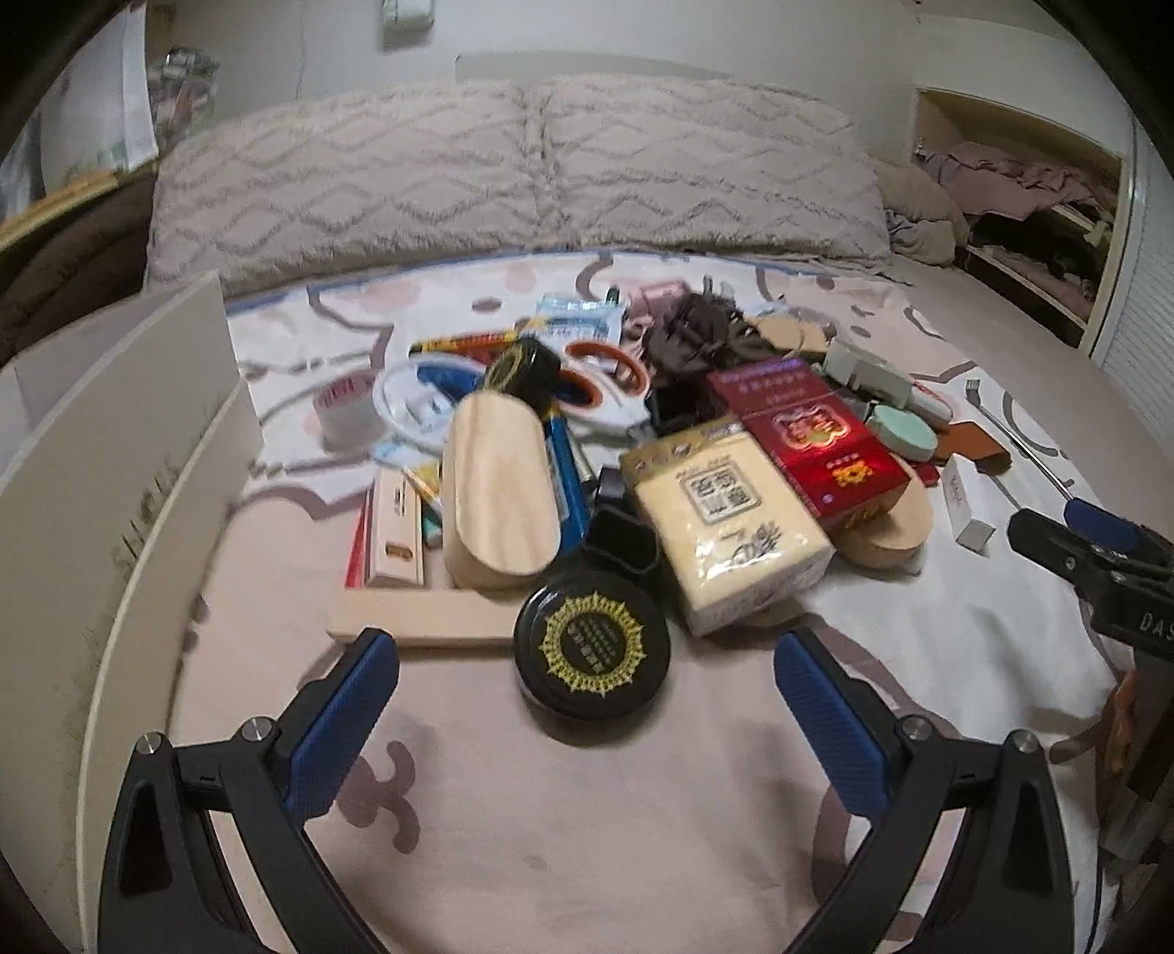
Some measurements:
Suppose the red box at (808, 434) gets bumped rightward in the photo. Does that move it toward the centre?
=> No.
Bucketing x into two bins where bin 0 is the left half, which does the part of the red box at (808, 434) fall in, column 1 or column 0?
=> Column 1.
